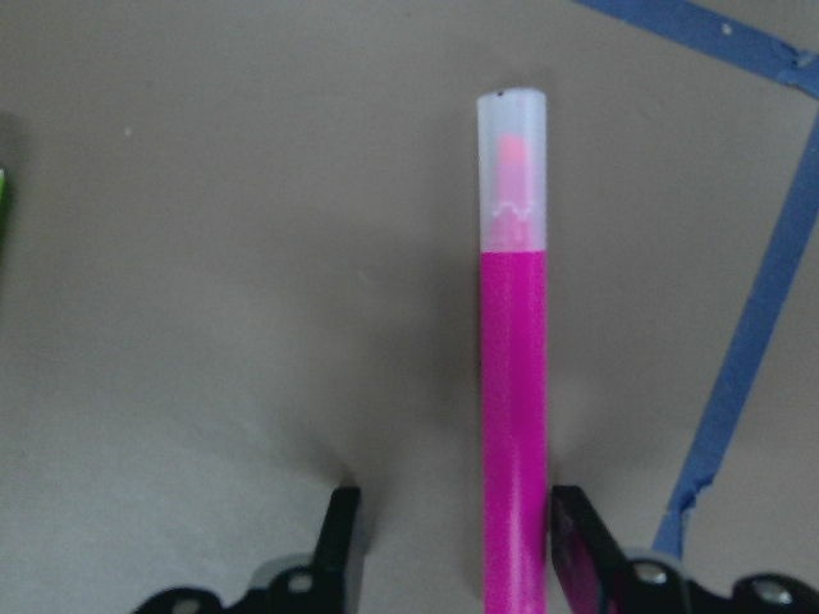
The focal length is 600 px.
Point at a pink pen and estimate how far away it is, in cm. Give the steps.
Location: (509, 114)
Opposite edges: (481, 351), (545, 351)
Size in pixels = 545 − 481 = 64 px
Physical size ≈ 1.5 cm
Distance = focal length × physical size / size in pixels = 600 × 1.5 / 64 = 14.1 cm
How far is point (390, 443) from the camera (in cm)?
15.0
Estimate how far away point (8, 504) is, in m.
0.145
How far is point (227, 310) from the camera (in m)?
0.143
